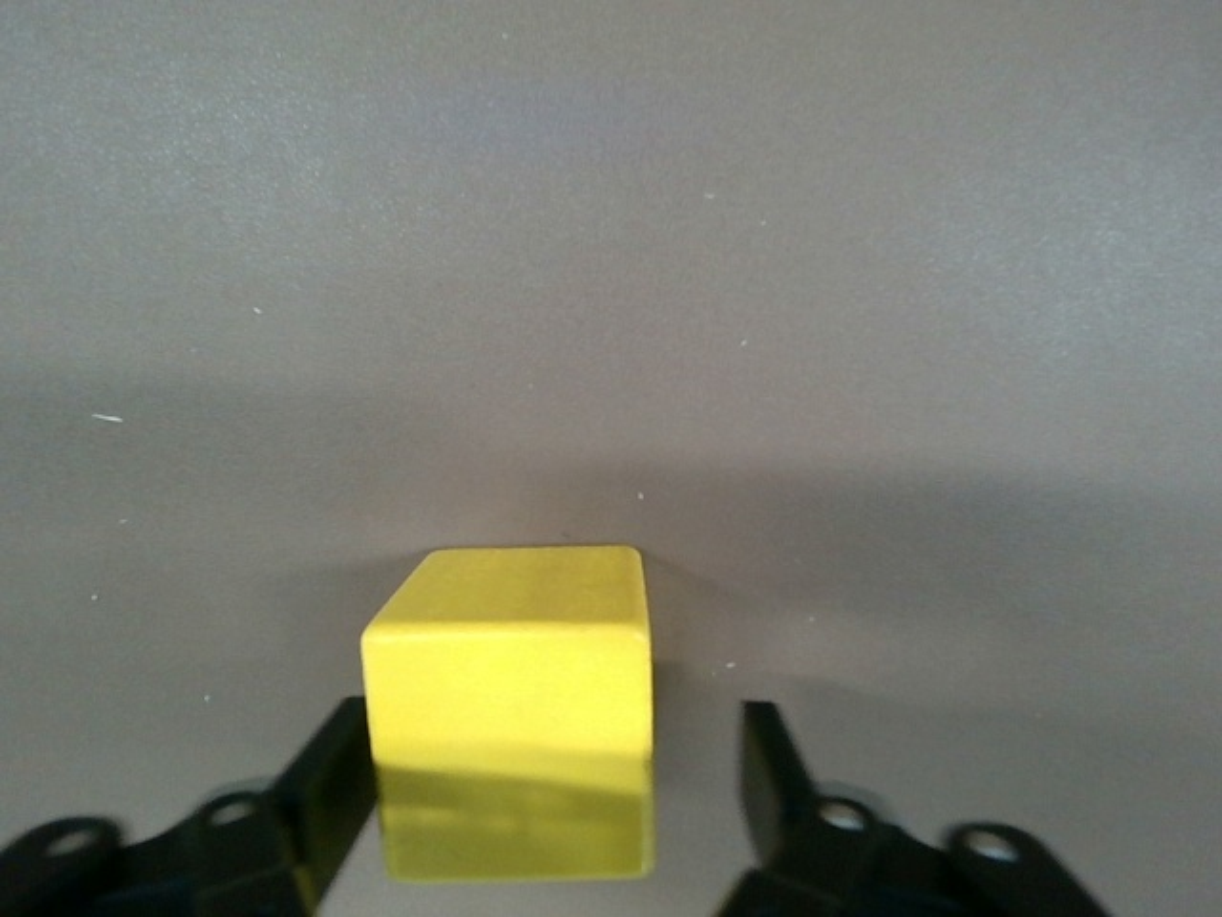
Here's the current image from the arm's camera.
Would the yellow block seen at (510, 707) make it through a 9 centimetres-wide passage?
Yep.
